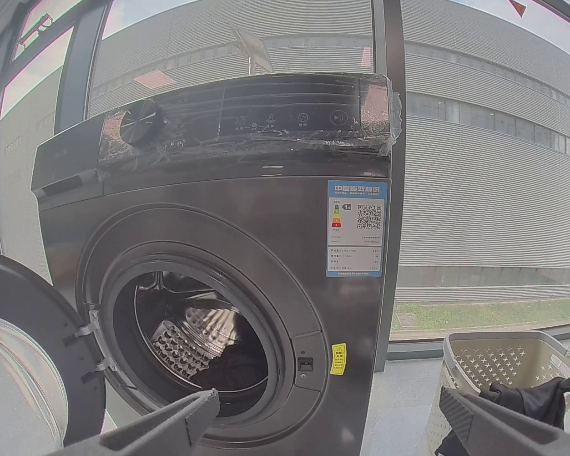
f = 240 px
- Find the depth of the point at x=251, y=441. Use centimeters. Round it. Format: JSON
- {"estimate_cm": 33}
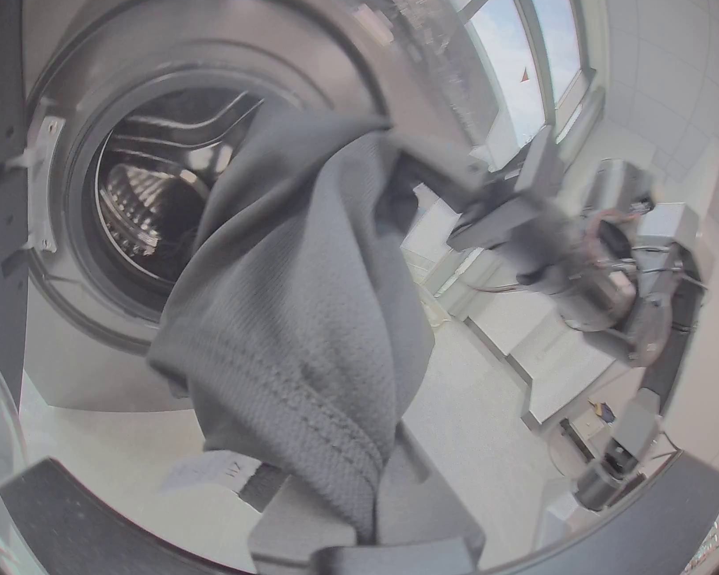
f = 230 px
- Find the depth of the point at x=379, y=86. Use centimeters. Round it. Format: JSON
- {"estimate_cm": 19}
